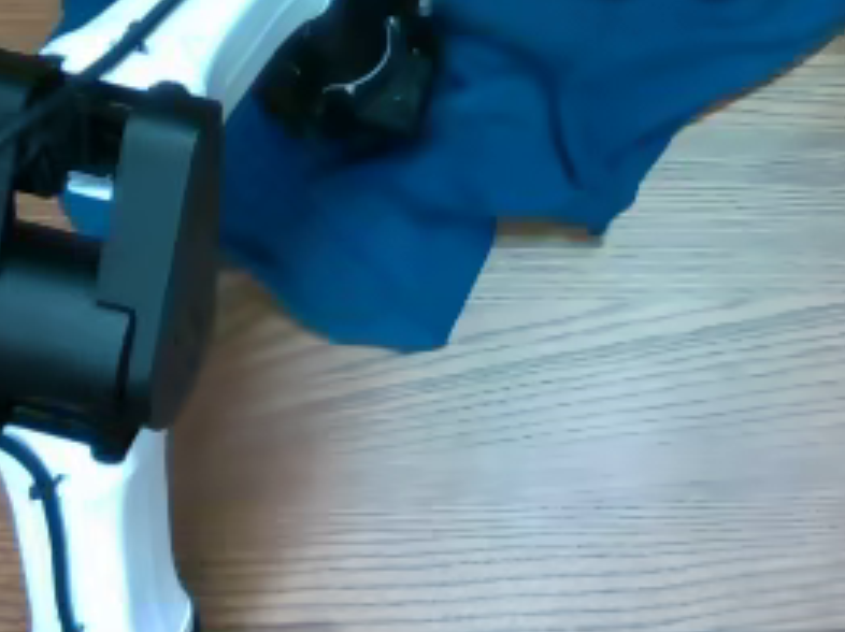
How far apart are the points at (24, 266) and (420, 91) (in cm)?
34.5
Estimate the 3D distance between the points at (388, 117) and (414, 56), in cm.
4.2
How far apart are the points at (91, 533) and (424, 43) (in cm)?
35.9
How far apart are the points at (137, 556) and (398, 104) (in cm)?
30.3
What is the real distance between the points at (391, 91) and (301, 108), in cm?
5.2
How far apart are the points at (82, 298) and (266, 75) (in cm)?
34.7
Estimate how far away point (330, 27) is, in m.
0.76
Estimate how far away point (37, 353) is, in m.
0.51
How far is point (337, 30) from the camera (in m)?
0.76
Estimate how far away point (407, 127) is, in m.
0.82
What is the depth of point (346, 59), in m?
0.79
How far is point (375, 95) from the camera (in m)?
0.83
